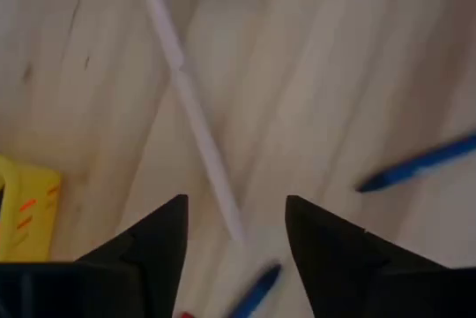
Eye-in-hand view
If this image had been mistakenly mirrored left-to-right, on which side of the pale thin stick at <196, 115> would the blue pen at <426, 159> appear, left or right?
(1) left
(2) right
1

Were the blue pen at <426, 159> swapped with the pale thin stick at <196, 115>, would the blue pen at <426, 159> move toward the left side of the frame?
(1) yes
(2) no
1

